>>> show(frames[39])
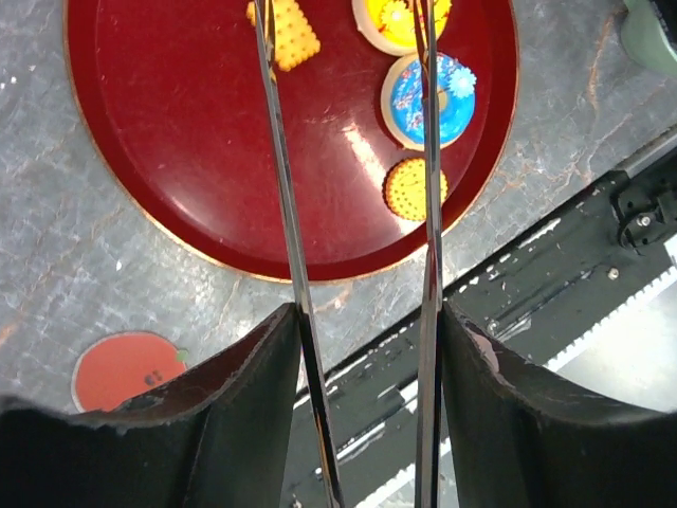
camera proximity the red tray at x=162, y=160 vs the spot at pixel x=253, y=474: The spot at pixel x=253, y=474.
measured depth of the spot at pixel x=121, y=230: 33.1 centimetres.
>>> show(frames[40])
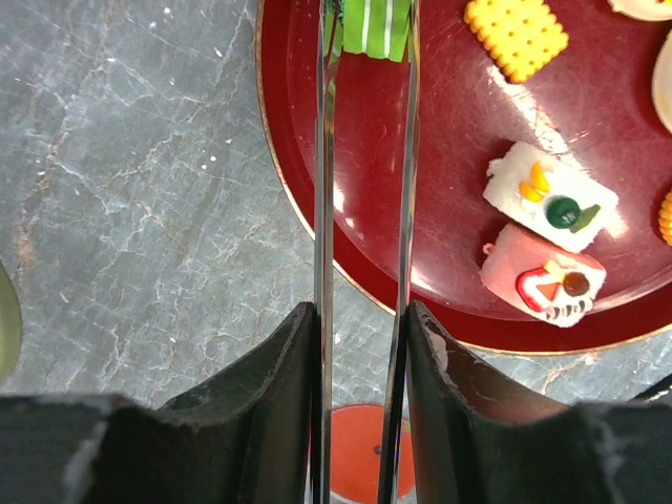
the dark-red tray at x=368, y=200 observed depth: 25.7 centimetres.
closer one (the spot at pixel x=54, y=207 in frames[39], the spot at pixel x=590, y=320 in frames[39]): The spot at pixel x=54, y=207 in frames[39].
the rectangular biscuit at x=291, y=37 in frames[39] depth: 31.4 centimetres.
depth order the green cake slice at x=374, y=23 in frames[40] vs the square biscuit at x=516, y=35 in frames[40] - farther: The square biscuit.
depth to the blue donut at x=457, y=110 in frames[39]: 32.1 centimetres.
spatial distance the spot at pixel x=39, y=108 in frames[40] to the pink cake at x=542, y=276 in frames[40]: 28.2 centimetres.
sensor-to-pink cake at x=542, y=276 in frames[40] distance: 20.4 centimetres.
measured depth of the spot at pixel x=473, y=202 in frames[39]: 34.3 centimetres.
